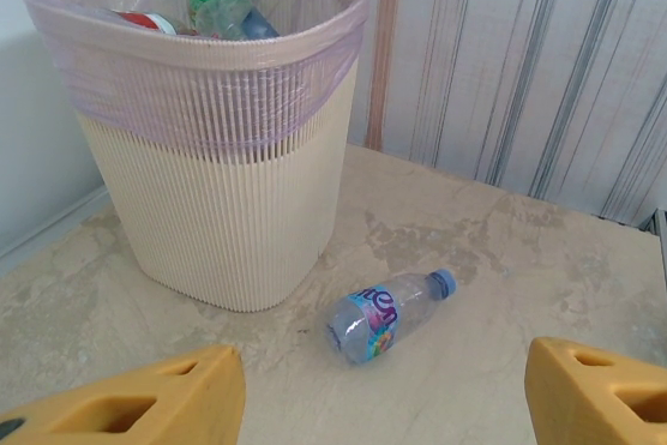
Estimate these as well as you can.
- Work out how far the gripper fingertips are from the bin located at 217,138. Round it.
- 29 cm
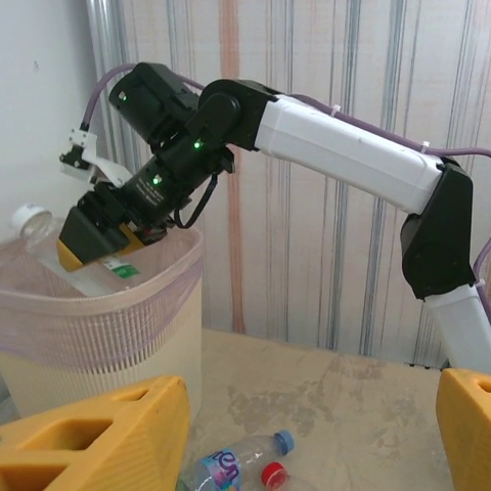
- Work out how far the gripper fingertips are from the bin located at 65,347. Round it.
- 42 cm
